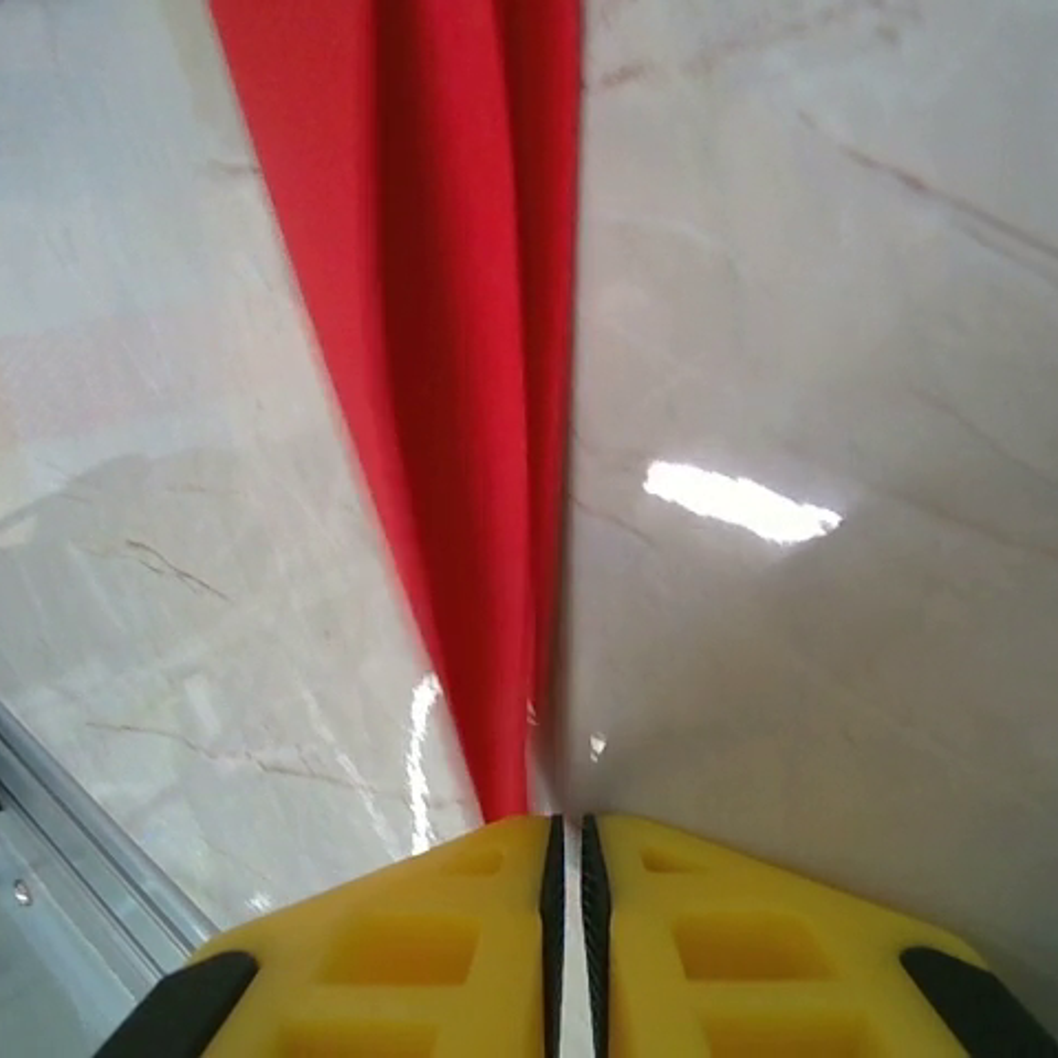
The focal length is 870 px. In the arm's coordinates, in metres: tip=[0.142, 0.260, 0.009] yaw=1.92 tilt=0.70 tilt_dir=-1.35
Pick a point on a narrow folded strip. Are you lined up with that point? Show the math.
Narrow folded strip: at (450, 375)
Going straight down, the gripper lands at: (589, 845)
Gap right in the image ≈ -0.014 m
Gap up in the image ≈ 0.050 m
Image right, in the arm's axes = (cos(yaw), sin(yaw)) = (cos(1.92), sin(1.92)) = (-0.342, 0.940)
Image up, in the arm's axes = (-sin(yaw), cos(yaw)) = (-0.940, -0.342)
Move = gap right × image right + gap up × image up = -0.014 × (-0.342, 0.940) + 0.050 × (-0.940, -0.342) = (-0.042, -0.030) m
New position = tip + move = (0.142, 0.260) + (-0.042, -0.030) = (0.100, 0.230) m
Distance to move = √((-0.042)² + (-0.030)²) = 0.052 m
Lined up (within 0.02 m)? 0.052 ≥ 0.02, so no
